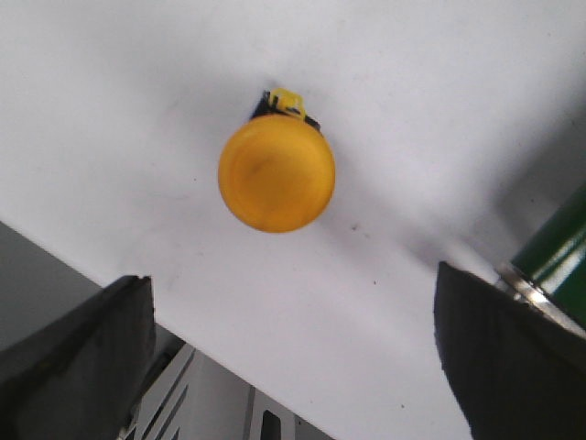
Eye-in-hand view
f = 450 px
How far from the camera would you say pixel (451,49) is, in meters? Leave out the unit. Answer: 0.209
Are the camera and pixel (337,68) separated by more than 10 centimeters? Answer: yes
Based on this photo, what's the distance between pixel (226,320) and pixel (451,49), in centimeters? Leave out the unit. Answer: 17.6
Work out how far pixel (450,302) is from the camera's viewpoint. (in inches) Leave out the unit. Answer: 4.3
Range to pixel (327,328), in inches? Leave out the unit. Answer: 9.7
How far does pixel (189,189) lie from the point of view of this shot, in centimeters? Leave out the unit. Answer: 22.0
